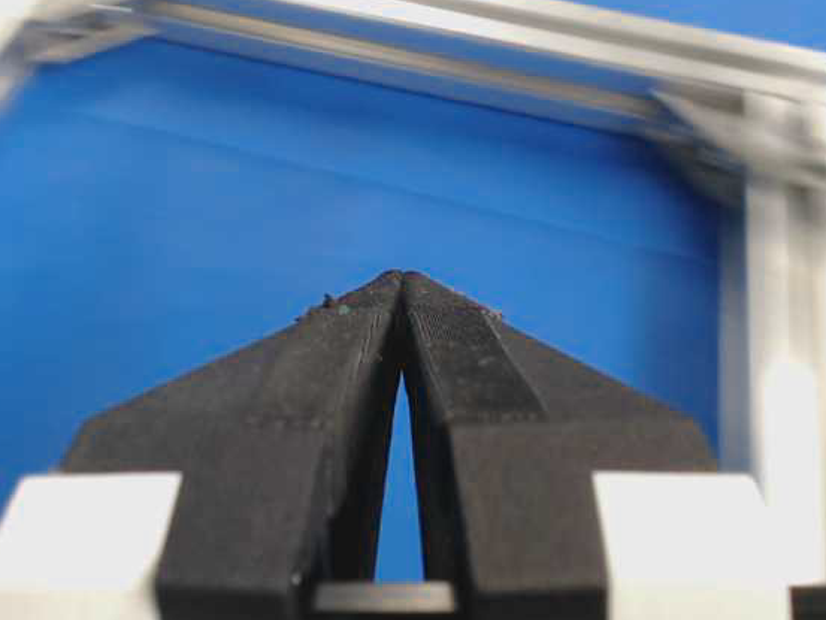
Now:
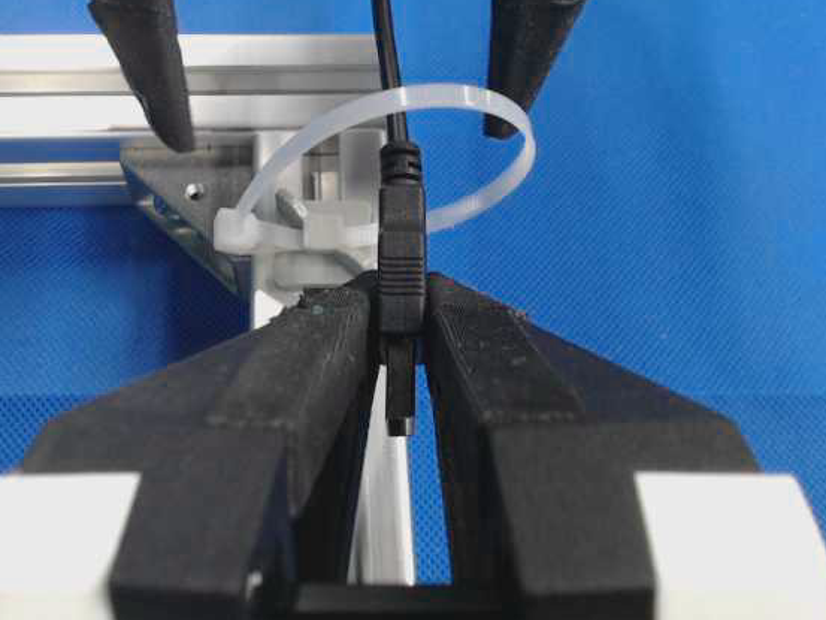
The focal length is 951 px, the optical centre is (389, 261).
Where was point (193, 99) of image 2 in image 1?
[706, 65]
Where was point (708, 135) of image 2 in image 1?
out of view
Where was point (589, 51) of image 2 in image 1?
out of view
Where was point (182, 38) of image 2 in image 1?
[698, 29]
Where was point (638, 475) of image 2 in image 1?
on the gripper
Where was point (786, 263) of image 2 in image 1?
out of view
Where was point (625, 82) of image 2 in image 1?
out of view
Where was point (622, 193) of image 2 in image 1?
out of view
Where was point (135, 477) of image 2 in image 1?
on the gripper
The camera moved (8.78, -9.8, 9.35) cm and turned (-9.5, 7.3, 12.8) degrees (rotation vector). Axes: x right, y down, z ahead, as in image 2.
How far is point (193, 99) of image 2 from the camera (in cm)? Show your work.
In image 1: (706, 65)
Lens distortion: small
Corrected for the turn = (706, 65) rotated by (9.5, -7.3, -12.8) degrees = (521, -152)
Shift in x = 521 - 193 = 328 px
Pixels from centre = 521 - 389 = 132 px
Depth = (focal length × move right - pixels from centre × move ahead) / shift = (951 × 8.78 - 132 × 9.35) / 328 = (8349.78 - 1234.2) / 328 = 7115.58 / 328 = 21.7 cm
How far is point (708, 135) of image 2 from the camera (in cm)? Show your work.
In image 1: out of view, so can't triangulate
Depth ≈ 25.8 cm
